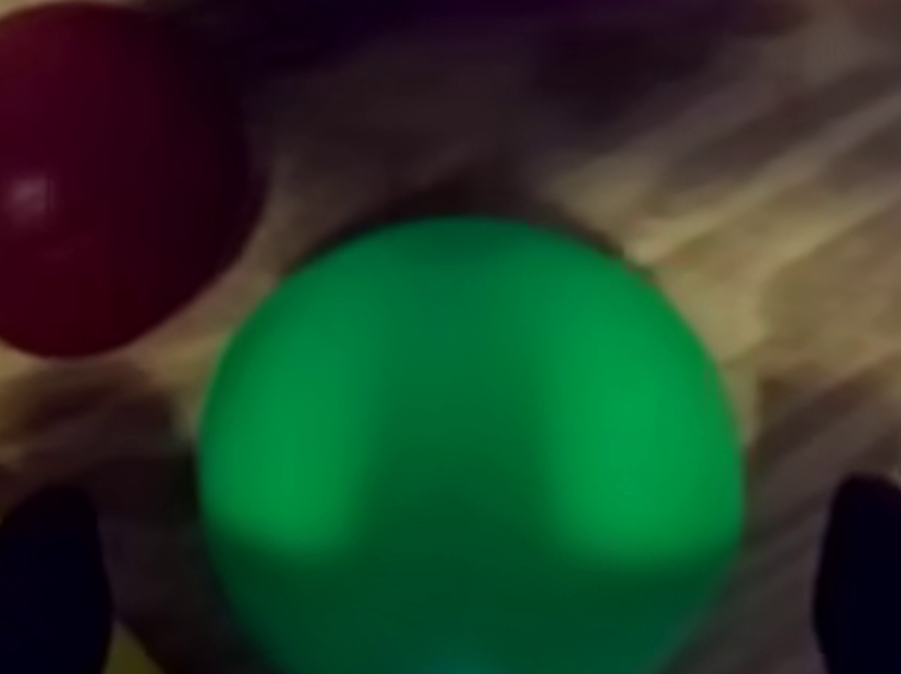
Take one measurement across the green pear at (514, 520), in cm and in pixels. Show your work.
Real size ≈ 6.4 cm
Edge pixels: (263, 304), (672, 655)
Size in the image = sqrt((672 - 263)^2 + (655 - 304)^2) = 539 px
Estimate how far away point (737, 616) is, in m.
0.170
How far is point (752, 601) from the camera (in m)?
0.171
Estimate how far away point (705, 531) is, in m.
0.128
